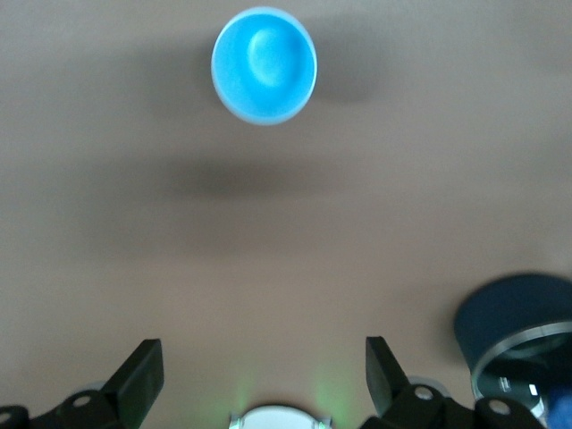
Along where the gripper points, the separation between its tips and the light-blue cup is 18 centimetres.
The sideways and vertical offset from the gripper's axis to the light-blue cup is 1 centimetre to the left and 18 centimetres up.
